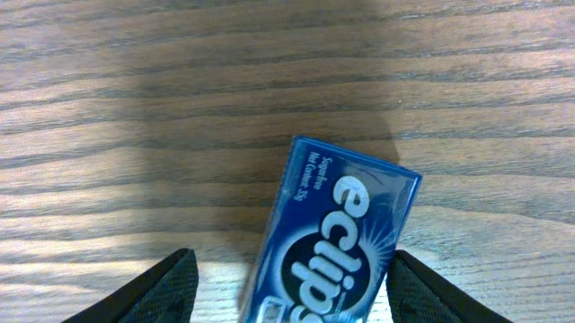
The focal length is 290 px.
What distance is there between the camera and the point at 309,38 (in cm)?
9.8

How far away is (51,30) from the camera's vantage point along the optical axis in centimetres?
10.1

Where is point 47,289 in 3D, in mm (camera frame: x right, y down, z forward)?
(-98, 51, 116)

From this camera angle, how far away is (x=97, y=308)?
58 mm

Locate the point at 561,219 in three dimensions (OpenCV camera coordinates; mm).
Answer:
(97, 21, 103)

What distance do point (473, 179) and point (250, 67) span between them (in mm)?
88

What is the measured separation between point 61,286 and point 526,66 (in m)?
0.190

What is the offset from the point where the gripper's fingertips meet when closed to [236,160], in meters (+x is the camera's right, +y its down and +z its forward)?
(-0.018, -0.034, 0.010)

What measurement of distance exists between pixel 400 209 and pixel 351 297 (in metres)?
0.030

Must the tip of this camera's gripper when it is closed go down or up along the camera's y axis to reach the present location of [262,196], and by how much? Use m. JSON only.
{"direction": "up", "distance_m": 0.021}

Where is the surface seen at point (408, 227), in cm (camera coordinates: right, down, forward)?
(4.3, 2.4, 10.6)

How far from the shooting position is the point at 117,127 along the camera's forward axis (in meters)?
0.105

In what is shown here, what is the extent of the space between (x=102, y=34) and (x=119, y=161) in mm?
45

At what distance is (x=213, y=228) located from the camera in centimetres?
10.9

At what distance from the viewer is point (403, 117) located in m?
0.100

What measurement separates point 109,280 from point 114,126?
61mm

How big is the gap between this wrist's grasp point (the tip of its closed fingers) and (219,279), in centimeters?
3.3

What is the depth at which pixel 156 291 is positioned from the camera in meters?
0.069

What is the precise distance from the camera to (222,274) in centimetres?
11.2

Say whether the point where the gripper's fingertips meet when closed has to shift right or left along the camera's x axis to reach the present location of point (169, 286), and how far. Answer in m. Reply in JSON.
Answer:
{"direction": "left", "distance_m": 0.031}

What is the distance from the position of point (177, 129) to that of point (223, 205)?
32mm

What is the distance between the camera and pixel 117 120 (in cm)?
10.5
